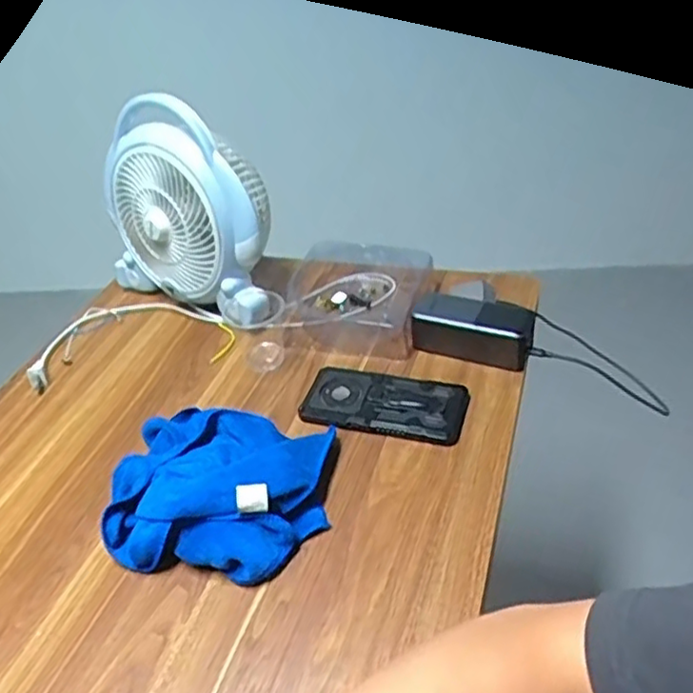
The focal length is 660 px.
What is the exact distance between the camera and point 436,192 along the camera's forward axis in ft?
2.342

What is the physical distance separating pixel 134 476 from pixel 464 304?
39.4 cm

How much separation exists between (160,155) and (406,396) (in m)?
0.425

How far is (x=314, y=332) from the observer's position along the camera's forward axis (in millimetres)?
831

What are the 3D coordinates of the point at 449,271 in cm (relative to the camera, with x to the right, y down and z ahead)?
(13.8, -10.0, 88.8)

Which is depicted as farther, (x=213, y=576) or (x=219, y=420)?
(x=219, y=420)

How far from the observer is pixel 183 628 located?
531 millimetres

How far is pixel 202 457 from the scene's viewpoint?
607mm

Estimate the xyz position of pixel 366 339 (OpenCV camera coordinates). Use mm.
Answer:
(23, -9, 795)

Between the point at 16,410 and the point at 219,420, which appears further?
the point at 16,410

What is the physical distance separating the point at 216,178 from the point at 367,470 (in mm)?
394

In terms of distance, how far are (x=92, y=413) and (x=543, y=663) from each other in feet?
1.994

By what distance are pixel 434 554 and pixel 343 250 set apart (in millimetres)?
485

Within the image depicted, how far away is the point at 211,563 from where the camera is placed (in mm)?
550

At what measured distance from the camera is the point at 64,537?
616 millimetres

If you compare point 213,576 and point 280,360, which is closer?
point 213,576

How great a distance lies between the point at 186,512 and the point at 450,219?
42.6 cm

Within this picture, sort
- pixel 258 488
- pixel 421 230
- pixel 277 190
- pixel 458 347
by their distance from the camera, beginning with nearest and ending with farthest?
pixel 258 488
pixel 458 347
pixel 421 230
pixel 277 190

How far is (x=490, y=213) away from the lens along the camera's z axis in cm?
68.0

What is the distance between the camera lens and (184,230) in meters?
0.832

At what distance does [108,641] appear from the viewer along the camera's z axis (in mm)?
528

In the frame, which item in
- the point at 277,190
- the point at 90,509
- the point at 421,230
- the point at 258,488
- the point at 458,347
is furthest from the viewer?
the point at 277,190

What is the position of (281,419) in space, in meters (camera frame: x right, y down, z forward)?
(-0.071, 0.080, 0.726)
